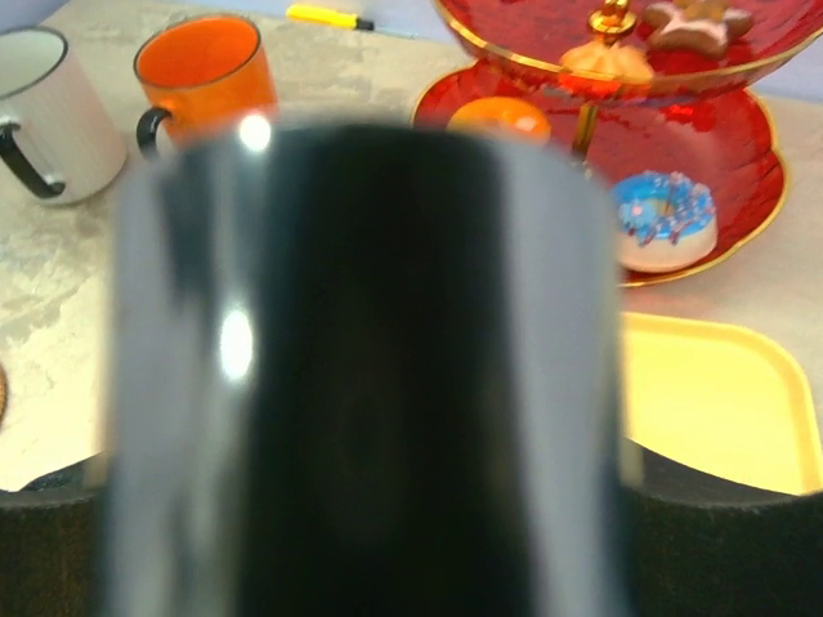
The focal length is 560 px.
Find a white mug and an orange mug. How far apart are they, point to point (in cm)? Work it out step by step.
White mug: at (7, 67), depth ≈ 39.8 cm
Orange mug: at (201, 61), depth ≈ 40.8 cm
Gap across the image ≈ 13.8 cm
Depth gap = 40.8 − 39.8 = 1.0 cm
Straight-line distance = √(gap across the image² + depth gap²) = √(13.8² + 1.0²) = 13.8 cm
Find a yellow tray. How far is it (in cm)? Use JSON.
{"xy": [716, 392], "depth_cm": 29.2}
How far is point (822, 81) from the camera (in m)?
0.43
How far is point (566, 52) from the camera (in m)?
0.29
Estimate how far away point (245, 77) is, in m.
0.36
